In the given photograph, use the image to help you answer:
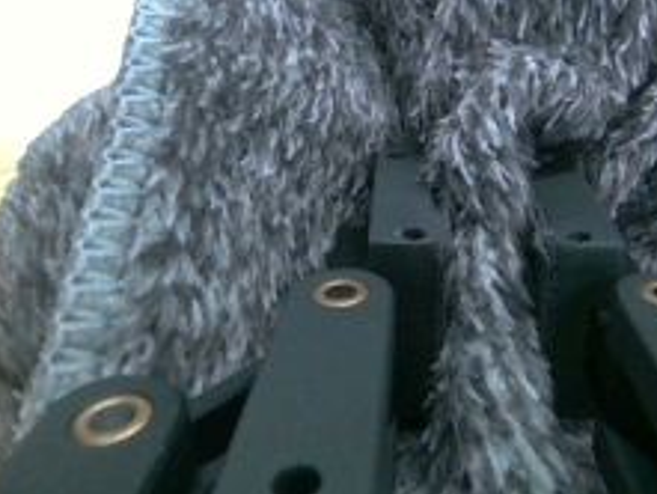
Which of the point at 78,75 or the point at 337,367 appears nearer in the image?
the point at 337,367

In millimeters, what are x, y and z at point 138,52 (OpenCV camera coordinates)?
(-30, -31, 106)

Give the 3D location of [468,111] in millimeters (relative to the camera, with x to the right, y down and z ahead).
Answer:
(21, -20, 93)

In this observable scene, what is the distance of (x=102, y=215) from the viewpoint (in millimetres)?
100

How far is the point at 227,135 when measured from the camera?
0.339 feet

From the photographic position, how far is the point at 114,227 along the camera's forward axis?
10.0 centimetres

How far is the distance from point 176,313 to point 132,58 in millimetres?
41

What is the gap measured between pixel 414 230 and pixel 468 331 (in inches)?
0.60

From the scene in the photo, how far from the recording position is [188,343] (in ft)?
0.322

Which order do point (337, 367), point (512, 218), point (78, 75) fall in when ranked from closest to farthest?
point (337, 367)
point (512, 218)
point (78, 75)

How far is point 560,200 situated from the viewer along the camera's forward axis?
88 mm

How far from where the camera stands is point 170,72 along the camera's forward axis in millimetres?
104

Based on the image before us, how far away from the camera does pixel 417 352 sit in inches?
3.42

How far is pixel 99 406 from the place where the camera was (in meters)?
0.066

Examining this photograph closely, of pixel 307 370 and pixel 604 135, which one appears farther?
pixel 604 135

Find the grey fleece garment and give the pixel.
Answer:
(289,75)

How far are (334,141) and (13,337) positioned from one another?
0.061 metres

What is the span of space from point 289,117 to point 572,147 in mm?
46
